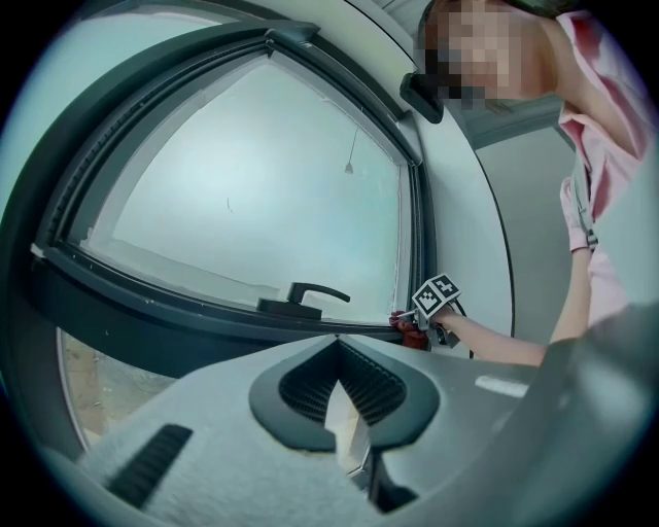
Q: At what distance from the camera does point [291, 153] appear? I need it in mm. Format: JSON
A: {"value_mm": 326}
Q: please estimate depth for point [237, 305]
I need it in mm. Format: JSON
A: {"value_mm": 212}
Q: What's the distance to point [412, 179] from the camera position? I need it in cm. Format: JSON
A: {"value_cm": 62.8}
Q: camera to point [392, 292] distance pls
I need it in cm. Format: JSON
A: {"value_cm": 51.8}
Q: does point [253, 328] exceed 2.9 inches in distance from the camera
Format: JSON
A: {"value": true}
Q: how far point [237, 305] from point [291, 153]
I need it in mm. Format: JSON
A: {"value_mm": 350}
